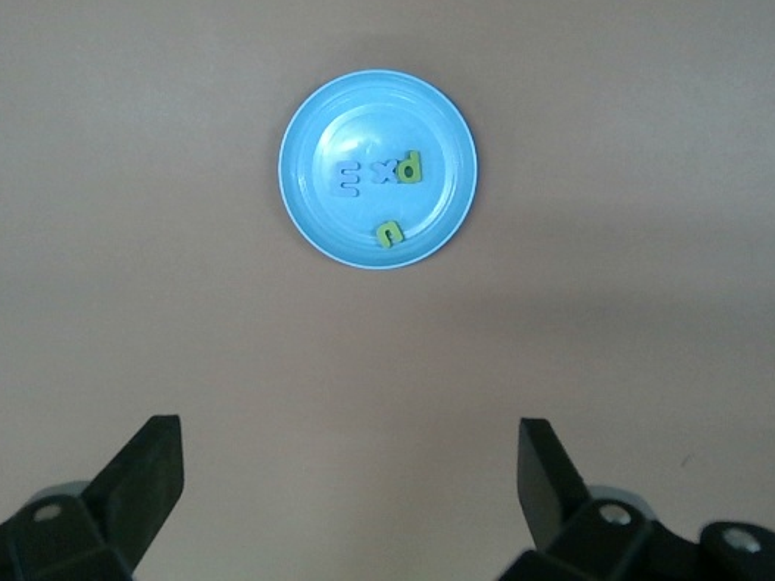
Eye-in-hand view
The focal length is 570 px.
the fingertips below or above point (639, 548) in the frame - above
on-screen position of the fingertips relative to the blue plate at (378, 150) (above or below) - below
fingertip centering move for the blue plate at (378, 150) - right 0.3 centimetres, up 11.0 centimetres
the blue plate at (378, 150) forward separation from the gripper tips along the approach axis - 43.3 centimetres
